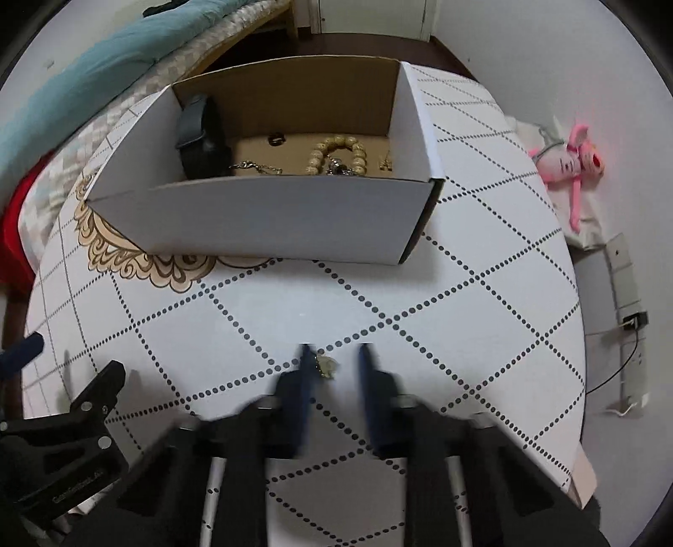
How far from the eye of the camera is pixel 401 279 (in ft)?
0.467

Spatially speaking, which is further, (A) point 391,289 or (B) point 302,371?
(A) point 391,289

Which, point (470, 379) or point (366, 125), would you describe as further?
point (366, 125)

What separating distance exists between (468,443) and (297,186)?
0.344 feet

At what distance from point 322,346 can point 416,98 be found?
0.135m

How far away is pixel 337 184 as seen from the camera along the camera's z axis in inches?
3.32

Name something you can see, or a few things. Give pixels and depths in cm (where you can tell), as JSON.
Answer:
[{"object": "pink plush toy", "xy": [576, 164]}, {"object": "patterned table", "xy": [483, 303], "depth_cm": 13.6}, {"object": "power strip", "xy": [626, 286]}, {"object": "black watch", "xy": [200, 134], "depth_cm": 12.8}, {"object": "white cardboard box", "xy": [269, 219], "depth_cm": 10.9}, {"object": "beaded bracelet", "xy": [336, 153]}]

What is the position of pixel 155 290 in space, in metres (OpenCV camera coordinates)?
(-0.120, 0.003, 0.143)

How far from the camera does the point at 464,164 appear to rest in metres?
0.173

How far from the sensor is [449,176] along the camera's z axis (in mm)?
169

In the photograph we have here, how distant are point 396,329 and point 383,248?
0.043 metres

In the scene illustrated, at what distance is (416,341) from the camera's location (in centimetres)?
13.1

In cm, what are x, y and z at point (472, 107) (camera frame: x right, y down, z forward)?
(15.4, -19.8, 20.7)

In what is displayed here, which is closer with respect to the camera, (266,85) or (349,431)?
(349,431)

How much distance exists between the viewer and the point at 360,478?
4.21 inches

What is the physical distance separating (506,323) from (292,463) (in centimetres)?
14.4

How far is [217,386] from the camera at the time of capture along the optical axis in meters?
0.124

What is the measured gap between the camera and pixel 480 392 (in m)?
0.119
